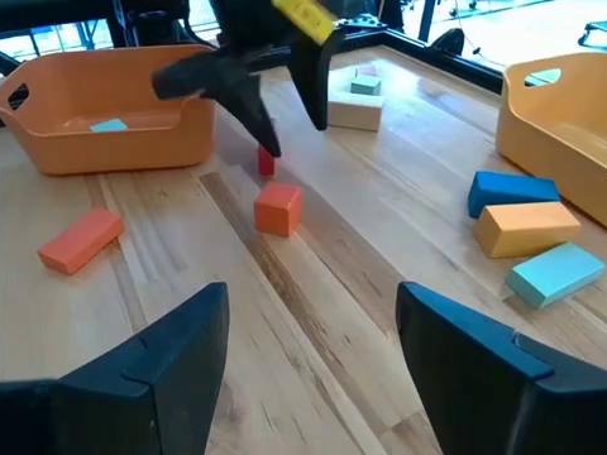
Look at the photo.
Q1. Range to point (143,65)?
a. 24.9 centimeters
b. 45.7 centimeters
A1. b

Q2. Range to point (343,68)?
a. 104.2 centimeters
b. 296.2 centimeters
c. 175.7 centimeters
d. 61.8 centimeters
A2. d

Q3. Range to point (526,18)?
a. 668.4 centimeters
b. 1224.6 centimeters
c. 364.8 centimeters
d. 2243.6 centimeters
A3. c

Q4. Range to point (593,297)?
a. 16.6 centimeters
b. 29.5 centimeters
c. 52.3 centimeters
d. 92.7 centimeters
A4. b

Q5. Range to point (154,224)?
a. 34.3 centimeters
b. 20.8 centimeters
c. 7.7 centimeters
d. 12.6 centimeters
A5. a

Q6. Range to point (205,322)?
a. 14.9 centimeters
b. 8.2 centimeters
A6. b

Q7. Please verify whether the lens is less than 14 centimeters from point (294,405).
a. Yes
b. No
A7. b

